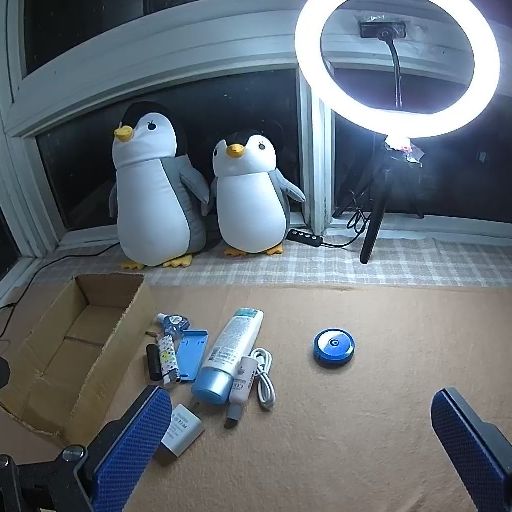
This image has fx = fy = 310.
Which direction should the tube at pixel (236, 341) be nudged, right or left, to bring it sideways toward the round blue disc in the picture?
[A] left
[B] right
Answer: [B]
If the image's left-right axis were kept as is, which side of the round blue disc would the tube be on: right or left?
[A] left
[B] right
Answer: [A]
